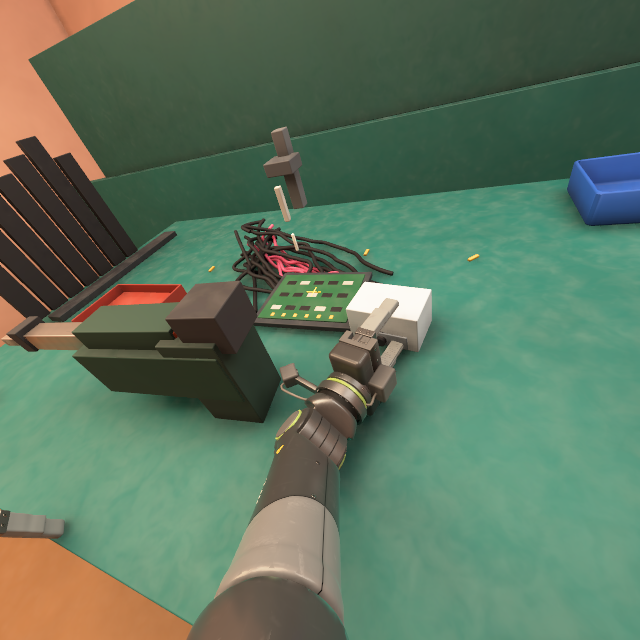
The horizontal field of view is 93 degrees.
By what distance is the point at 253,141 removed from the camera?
1.116 metres

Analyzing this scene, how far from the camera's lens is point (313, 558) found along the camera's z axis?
0.168 meters

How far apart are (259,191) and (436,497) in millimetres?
1190

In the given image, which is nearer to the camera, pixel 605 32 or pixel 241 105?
pixel 605 32

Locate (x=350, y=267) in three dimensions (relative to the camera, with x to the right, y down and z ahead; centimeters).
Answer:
(7.2, -12.4, 71.5)

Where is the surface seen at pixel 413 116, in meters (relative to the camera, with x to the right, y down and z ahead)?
(0.272, -0.592, 0.882)

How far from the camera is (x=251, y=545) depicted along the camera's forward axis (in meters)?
0.177

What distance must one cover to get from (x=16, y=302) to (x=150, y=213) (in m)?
0.818

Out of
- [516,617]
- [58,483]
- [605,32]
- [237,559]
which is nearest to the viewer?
[237,559]

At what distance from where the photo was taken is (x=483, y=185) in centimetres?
94.3

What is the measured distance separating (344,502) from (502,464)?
18.6cm

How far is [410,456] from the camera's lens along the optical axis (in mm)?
375

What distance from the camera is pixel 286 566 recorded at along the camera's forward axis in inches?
6.19

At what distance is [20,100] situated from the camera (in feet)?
5.695

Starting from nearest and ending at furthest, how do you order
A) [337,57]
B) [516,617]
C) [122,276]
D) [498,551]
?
[516,617] < [498,551] < [337,57] < [122,276]

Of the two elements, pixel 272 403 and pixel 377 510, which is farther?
pixel 272 403

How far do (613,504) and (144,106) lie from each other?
64.33 inches

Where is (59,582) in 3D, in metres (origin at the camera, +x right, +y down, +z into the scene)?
(-0.907, 0.914, 1.056)

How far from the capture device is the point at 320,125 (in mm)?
1006

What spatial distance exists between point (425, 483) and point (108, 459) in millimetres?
476

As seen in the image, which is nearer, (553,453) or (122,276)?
(553,453)

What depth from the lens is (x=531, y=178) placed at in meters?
0.890

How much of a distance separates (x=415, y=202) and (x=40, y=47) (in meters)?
2.491
